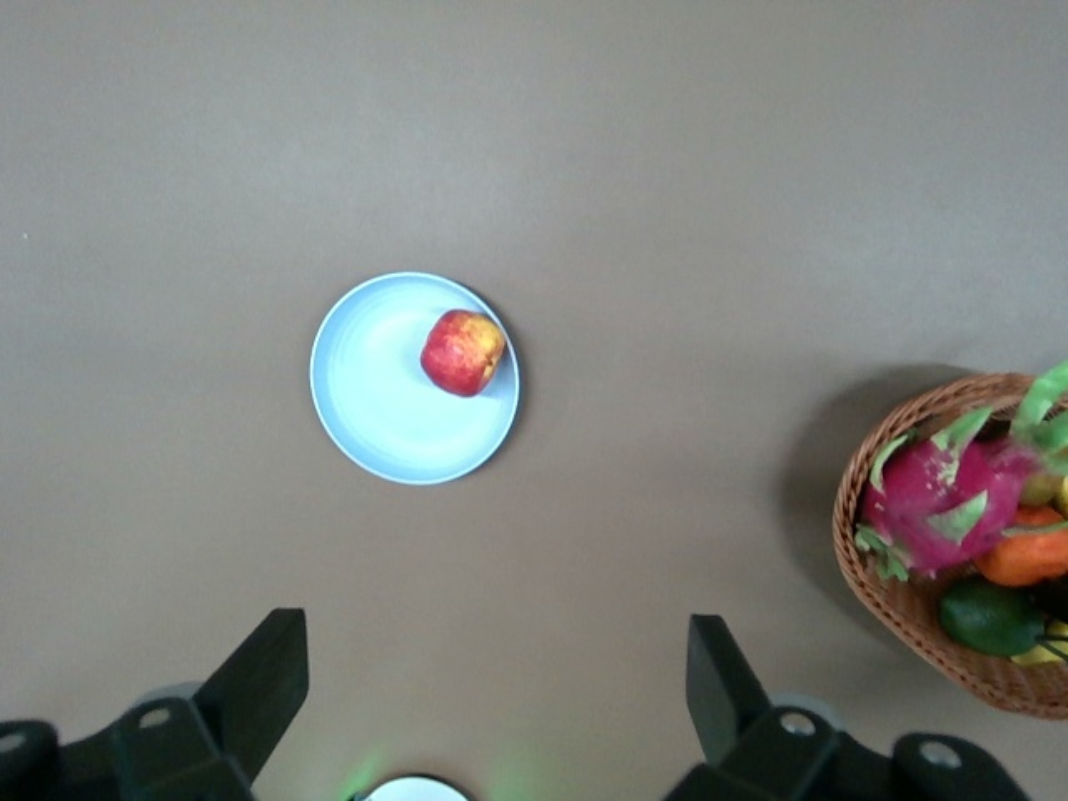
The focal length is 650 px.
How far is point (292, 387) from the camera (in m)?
0.637
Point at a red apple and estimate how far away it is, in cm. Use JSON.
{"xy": [464, 352], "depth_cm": 53.4}
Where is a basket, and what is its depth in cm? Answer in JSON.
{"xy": [883, 586], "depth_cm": 55.8}
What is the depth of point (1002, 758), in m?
0.639
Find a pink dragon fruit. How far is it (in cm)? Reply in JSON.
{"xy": [945, 491], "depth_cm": 47.0}
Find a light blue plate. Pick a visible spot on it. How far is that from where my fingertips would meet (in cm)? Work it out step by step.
Where the fingertips would meet: pixel (498, 652), depth ≈ 16.4 cm
Light blue plate: pixel (376, 428), depth ≈ 62.8 cm
Ahead = object depth − fingertip depth = 62.8 − 16.4 = 46.4 cm
Right of the fingertips ≈ -14.8 cm
Down from the fingertips ≈ -4.2 cm
Total distance = √(ahead² + right² + down²) = √(46.4² + (-14.8)² + (-4.2)²) = 48.9 cm
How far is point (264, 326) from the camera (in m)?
0.627
